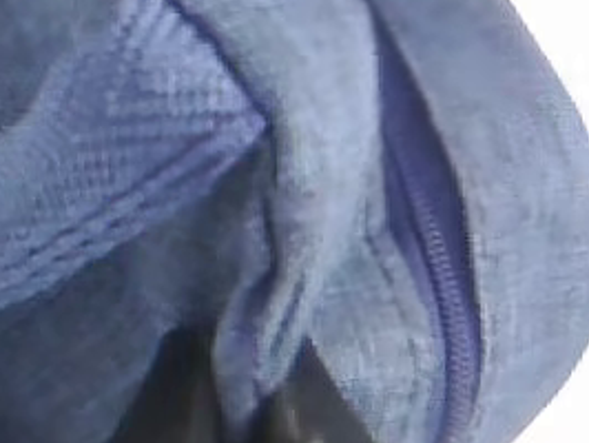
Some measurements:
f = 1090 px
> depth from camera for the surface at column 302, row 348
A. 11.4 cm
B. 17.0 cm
A.
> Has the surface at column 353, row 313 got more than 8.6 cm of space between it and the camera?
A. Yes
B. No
A.
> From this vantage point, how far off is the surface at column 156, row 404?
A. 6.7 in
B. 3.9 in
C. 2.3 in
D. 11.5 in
B.
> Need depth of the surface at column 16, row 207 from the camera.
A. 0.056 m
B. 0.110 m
B.
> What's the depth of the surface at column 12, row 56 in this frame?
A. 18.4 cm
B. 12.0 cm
B.
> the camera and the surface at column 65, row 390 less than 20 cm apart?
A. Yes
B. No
A.
